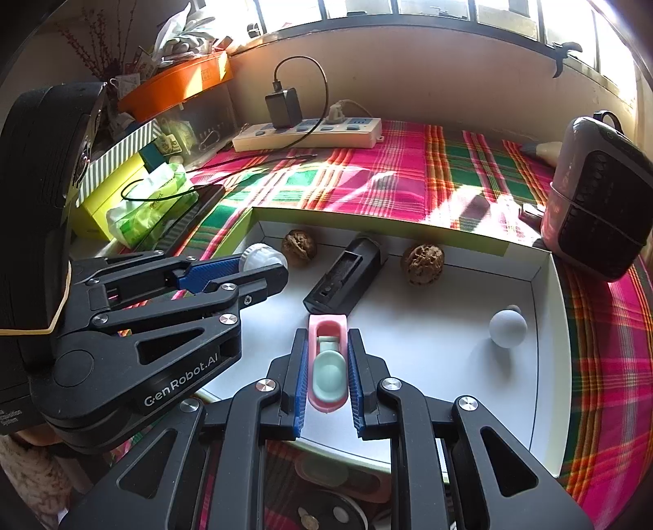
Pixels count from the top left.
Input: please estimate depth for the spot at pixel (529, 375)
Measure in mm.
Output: About 110 mm from the camera.
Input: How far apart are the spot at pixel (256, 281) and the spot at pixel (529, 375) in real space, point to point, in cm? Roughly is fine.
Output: Roughly 18 cm in a straight line.
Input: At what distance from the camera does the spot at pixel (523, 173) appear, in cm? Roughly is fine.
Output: Looks like 25 cm.
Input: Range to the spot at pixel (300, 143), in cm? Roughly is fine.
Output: Looks like 35 cm.
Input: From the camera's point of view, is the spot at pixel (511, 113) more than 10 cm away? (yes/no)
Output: yes
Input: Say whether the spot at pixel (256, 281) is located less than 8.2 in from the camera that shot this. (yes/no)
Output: yes
